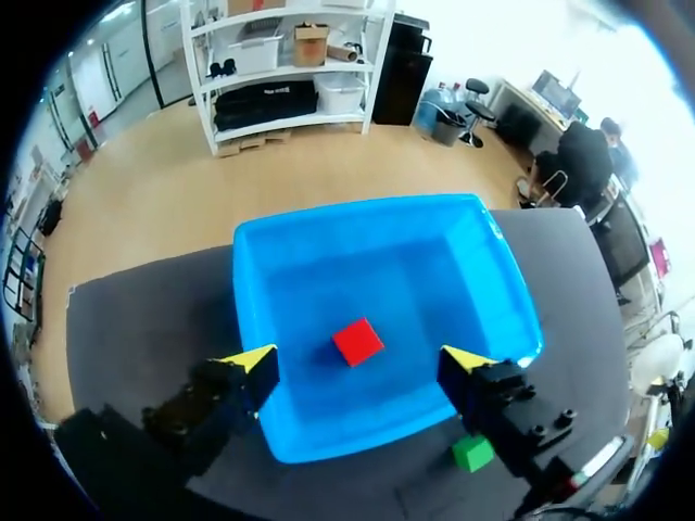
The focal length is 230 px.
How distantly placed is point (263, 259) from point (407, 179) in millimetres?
1332

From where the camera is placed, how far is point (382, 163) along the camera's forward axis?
4.497ft

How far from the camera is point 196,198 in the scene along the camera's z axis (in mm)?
1092

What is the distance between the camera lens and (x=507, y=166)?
171.3 centimetres

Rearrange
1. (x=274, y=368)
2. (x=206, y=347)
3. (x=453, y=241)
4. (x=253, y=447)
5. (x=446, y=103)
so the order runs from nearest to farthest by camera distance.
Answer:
(x=274, y=368) → (x=253, y=447) → (x=206, y=347) → (x=453, y=241) → (x=446, y=103)

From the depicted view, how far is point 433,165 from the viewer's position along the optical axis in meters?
1.453

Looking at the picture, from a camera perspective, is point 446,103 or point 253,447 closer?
point 253,447

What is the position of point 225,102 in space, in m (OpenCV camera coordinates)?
(-0.859, -1.057, 1.010)

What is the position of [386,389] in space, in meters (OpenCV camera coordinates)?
(0.025, 0.109, 0.180)

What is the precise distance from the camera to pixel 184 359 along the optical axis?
0.164 meters

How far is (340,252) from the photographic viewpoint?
8.47 inches

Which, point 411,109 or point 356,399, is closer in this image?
point 356,399

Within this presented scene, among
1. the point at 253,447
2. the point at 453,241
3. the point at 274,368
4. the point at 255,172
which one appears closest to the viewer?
the point at 274,368

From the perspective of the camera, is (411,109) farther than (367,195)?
Yes

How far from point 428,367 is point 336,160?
4.520 ft

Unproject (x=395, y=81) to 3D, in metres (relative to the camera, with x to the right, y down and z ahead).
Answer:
(0.272, -1.318, 1.233)

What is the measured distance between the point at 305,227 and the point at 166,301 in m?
0.185

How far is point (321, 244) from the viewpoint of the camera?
0.638 ft

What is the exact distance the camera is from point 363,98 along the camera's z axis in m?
1.302

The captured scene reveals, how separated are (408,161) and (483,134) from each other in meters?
1.324

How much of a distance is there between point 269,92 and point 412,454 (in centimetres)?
175.7

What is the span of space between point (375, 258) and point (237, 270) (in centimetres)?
13.6

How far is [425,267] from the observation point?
237 millimetres
